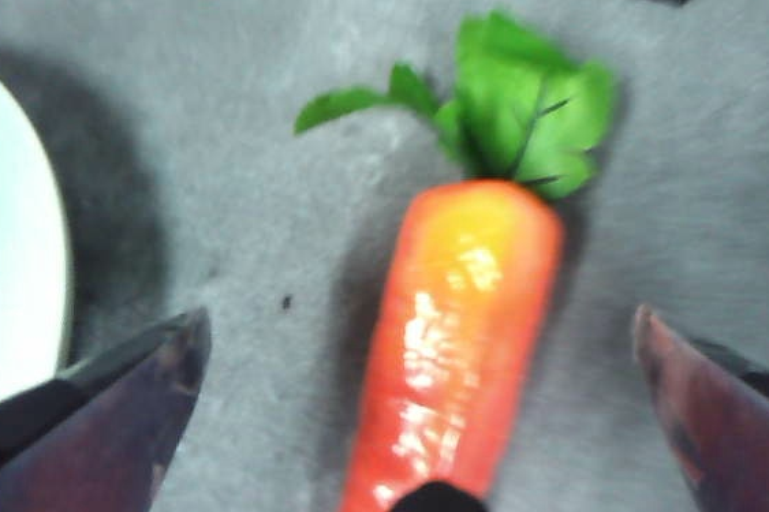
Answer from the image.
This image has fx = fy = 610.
Measured left/right from the fingertips, the carrot at [459, 342] sits 0.3 inches to the right.
From the lens, the carrot at [459, 342] is about 5.2 inches away.
